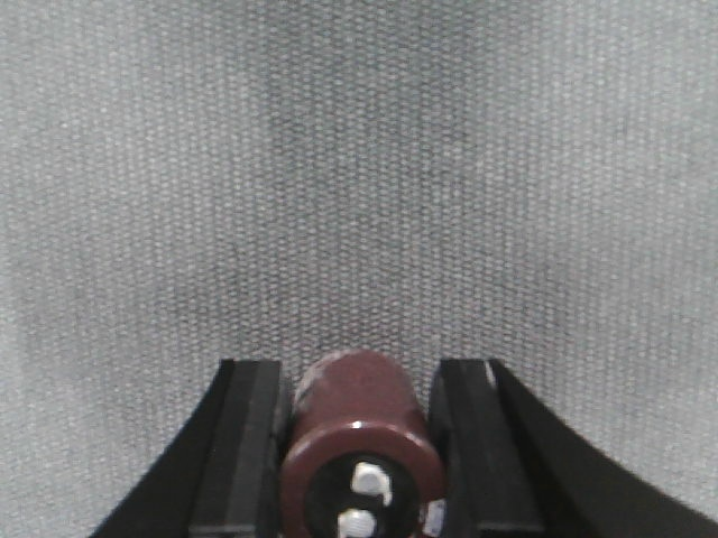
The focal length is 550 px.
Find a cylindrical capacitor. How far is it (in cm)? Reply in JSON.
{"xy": [362, 470], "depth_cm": 9.0}
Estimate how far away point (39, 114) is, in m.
0.136
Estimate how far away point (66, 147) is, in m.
0.137
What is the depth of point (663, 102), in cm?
13.2
